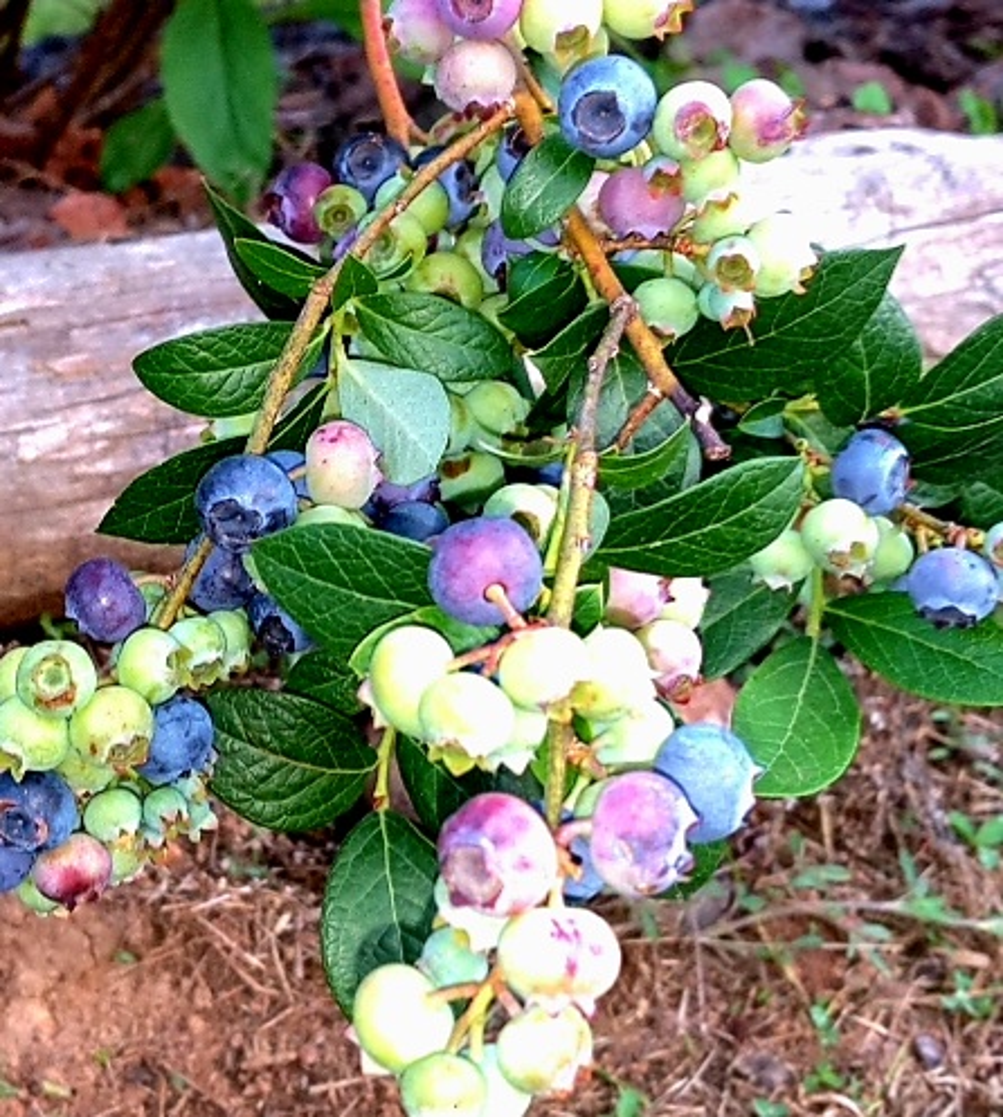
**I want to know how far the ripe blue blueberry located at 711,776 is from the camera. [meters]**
The depth is 0.276 meters.

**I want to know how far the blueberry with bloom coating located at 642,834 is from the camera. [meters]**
The depth is 0.265 meters.

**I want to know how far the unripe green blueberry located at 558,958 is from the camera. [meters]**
The depth is 0.254 meters.

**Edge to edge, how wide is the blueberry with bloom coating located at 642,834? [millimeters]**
I'd put it at 14 millimeters.

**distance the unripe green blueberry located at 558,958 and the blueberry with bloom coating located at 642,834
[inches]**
Estimated: 0.7 inches.

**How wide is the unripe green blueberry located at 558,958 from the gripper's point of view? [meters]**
It measures about 0.013 meters.

